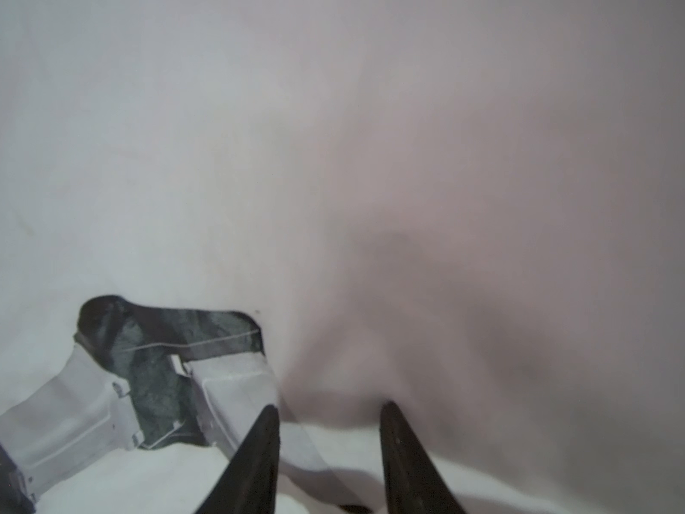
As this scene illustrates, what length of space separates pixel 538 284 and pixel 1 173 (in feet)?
0.587

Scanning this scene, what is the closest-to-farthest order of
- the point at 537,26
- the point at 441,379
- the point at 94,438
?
the point at 537,26 < the point at 441,379 < the point at 94,438

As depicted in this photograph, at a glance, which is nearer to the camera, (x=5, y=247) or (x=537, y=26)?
(x=537, y=26)

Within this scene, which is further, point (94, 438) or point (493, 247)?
point (94, 438)

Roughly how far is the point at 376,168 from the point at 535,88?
40mm

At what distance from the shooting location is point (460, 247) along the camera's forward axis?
8.1 cm

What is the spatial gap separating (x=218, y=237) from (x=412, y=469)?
78mm

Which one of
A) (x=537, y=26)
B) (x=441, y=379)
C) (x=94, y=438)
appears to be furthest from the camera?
(x=94, y=438)

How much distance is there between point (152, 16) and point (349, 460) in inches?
5.60

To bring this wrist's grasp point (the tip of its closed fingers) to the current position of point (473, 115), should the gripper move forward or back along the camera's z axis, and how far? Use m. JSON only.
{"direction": "back", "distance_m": 0.022}

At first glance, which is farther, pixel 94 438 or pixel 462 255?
pixel 94 438

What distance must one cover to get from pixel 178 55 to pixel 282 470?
131 mm

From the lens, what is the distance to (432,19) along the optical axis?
6.9cm

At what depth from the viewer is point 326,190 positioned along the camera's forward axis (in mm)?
82

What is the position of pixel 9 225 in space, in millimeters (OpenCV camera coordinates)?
(-123, -11, 99)

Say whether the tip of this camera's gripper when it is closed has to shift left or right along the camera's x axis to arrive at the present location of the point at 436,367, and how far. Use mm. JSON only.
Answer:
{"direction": "right", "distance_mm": 35}

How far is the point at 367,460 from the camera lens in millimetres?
100

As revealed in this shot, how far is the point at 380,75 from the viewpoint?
7.3cm

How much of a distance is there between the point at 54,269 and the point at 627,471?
7.77 inches

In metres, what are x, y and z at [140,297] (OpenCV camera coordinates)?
(-0.072, 0.014, 0.098)

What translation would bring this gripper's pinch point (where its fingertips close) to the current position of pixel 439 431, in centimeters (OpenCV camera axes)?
(3.7, 0.3, 0.1)

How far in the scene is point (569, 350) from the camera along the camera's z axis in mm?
83

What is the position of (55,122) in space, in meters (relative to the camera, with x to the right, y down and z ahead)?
(-0.093, -0.041, 0.089)

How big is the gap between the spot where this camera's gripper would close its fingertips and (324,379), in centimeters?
1.2

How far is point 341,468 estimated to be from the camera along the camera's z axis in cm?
10.2

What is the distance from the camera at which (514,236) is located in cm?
7.8

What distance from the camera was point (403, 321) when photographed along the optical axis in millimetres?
88
